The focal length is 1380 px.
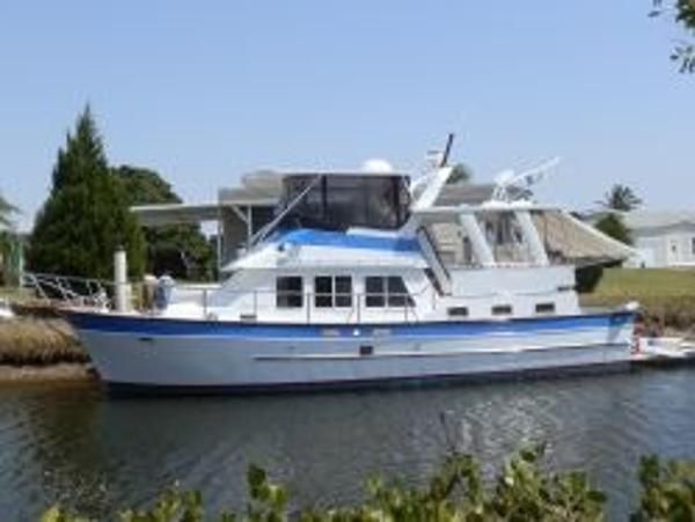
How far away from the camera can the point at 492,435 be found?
80.3 feet

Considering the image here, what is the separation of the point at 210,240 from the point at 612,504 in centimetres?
4188

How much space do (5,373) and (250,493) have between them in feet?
93.2

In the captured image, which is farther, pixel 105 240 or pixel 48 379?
pixel 105 240

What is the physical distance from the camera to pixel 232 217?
114 feet

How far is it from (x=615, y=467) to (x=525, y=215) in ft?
45.3

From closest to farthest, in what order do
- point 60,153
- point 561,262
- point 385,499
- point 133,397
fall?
1. point 385,499
2. point 133,397
3. point 561,262
4. point 60,153

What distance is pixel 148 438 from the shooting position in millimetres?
24094

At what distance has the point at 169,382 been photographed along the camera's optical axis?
29531mm

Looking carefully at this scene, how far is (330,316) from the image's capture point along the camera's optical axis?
30.8 m

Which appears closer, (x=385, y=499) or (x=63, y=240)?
(x=385, y=499)

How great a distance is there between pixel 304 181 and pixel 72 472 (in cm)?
1297

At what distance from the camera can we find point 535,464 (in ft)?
22.3

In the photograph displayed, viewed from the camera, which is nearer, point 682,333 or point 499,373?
point 499,373

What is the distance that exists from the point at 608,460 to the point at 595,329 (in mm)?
12948

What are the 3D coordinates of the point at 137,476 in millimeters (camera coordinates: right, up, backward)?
(-3068, -3144, -20125)

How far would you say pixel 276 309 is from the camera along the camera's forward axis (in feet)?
100

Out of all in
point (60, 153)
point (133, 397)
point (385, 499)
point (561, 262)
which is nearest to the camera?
point (385, 499)

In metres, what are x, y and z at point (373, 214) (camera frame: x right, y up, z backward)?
(0.61, 1.08, -32.19)

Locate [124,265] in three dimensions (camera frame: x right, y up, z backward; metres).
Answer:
(-5.03, -0.10, -31.09)

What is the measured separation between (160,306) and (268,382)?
2.91 m

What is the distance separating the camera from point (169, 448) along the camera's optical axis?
896 inches

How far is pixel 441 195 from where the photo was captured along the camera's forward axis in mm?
36656
